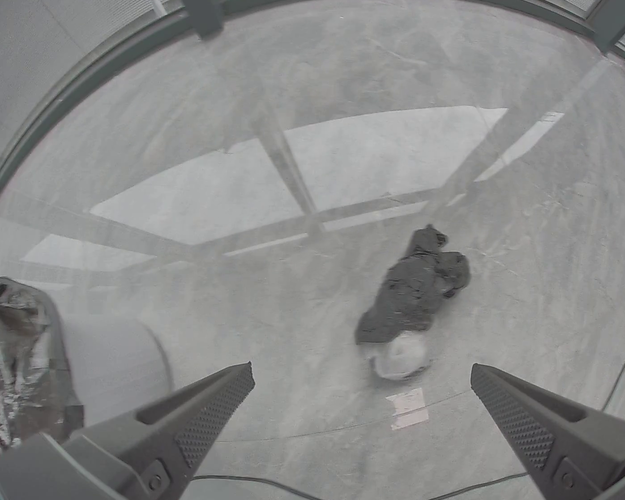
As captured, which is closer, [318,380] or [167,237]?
[318,380]

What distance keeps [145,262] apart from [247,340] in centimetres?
21.8

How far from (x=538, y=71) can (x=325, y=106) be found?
0.551 meters

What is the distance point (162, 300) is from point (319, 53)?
0.512 meters

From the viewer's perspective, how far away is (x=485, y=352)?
0.802ft

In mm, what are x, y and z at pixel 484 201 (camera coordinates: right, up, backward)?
(251, 75, -280)

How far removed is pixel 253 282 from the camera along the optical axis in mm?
315

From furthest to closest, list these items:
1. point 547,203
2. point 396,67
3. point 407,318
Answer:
point 396,67 → point 547,203 → point 407,318

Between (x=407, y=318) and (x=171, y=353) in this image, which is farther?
(x=171, y=353)

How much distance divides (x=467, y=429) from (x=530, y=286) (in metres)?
0.232

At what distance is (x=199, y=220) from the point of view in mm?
344

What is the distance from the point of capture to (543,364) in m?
0.219

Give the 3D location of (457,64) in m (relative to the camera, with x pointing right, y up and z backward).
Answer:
(0.271, 0.378, -0.326)

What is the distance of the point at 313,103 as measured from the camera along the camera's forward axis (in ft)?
1.146

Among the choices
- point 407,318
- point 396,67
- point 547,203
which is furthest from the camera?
point 396,67

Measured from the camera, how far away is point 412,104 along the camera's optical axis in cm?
32.4

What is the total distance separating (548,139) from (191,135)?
673 mm

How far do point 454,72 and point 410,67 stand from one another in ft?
0.300

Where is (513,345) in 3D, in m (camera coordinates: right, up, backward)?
(0.282, -0.140, -0.237)

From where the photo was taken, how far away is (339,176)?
1.055 ft

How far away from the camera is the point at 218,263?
32.7 cm

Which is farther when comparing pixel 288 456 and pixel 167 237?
pixel 167 237

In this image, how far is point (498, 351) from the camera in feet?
0.791
